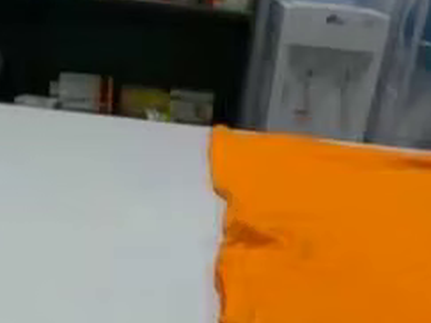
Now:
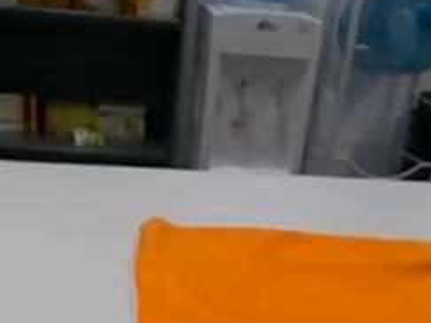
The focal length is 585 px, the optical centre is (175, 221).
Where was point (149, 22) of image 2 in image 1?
[223, 12]
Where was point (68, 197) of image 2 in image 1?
[162, 146]
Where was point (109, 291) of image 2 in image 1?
[200, 209]
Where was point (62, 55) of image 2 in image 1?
[140, 41]
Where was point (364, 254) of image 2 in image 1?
[407, 201]
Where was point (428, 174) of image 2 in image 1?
out of view
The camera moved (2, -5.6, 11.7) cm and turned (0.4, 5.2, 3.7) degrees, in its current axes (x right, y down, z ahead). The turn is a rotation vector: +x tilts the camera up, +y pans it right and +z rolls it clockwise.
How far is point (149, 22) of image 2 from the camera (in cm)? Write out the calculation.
Same point in image 1: (223, 12)
Lens distortion: small
With the camera's turn undone = (223, 12) rotated by (-0.4, -5.2, -3.7) degrees = (156, 16)
Disparity in x = 156 - 149 = 7 px, too small to triangulate
Depth by eye ≈ 157.3 cm
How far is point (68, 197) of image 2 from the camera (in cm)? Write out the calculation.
Same point in image 1: (162, 146)
Lens distortion: small
With the camera's turn undone = (162, 146) rotated by (-0.4, -5.2, -3.7) degrees = (104, 152)
Disparity in y = 152 - 197 = -45 px
Pixels from centre = 152 - 221 = -69 px
Depth = (focal length × move down - pixels from centre × move ahead) / disparity = (585 × (-5.6) - (-69) × 11.7) / (-45) = (-3276 - (-807.3)) / (-45) = -2468.7 / (-45) = 54.9 cm
